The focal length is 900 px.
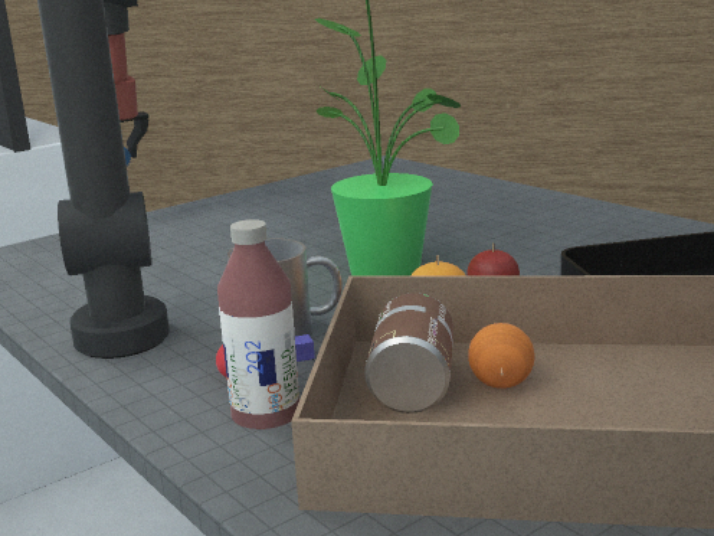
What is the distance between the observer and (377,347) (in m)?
0.776

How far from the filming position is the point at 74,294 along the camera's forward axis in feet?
3.704

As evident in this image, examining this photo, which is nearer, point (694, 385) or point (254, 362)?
point (254, 362)

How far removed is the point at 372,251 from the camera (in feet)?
3.586

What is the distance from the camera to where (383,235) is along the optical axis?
1080mm

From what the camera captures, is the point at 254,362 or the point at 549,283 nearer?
the point at 254,362

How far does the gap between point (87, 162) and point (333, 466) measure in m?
0.426

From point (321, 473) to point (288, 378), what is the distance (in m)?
0.142

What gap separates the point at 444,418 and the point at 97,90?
45.8 centimetres

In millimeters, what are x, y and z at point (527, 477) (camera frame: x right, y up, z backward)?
(120, -147, -635)

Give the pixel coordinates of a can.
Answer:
[410, 353]

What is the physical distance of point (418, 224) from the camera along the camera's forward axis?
1094 millimetres

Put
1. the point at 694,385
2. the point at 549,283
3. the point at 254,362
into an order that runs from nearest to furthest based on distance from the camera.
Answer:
the point at 254,362, the point at 694,385, the point at 549,283

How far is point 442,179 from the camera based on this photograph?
5.180 ft

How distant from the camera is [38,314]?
3.509 ft

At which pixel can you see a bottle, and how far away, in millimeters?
(258, 332), 755 millimeters

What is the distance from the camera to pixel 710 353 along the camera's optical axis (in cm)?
87.9

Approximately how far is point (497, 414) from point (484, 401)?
26mm

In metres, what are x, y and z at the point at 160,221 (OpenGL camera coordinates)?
(-0.314, 0.075, -1.426)
